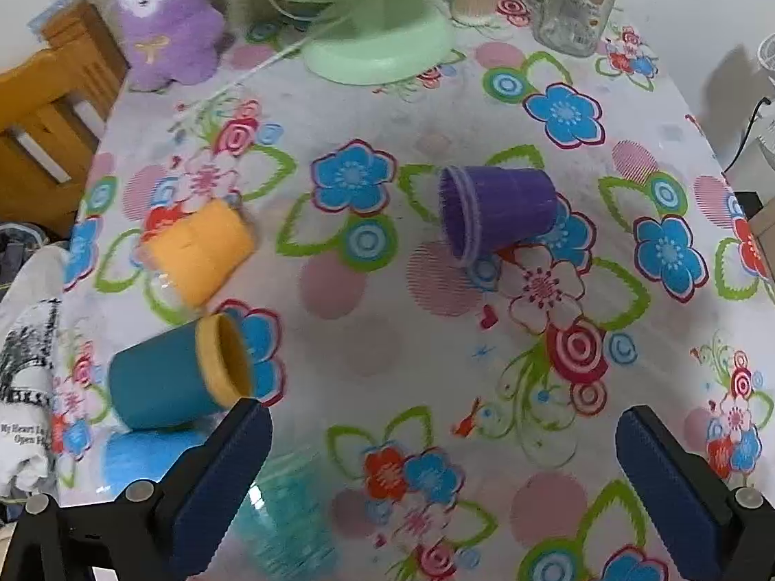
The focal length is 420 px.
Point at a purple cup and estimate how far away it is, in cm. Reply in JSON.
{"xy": [495, 216], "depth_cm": 27.7}
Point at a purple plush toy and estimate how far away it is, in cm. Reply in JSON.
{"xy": [166, 3], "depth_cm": 30.1}
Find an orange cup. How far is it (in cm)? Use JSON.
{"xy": [200, 250], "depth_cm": 26.6}
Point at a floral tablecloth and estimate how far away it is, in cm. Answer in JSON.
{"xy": [410, 326], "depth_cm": 30.8}
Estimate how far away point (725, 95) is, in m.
0.69
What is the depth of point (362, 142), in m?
0.37
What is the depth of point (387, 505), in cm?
26.1
